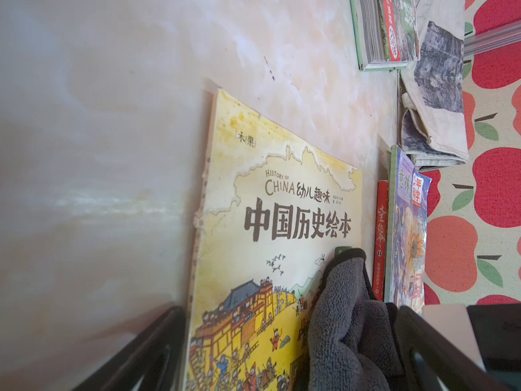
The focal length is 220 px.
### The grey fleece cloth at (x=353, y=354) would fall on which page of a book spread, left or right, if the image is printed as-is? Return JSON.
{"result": "right"}

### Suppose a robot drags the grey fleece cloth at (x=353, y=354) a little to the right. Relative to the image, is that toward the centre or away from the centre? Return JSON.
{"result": "away from the centre"}

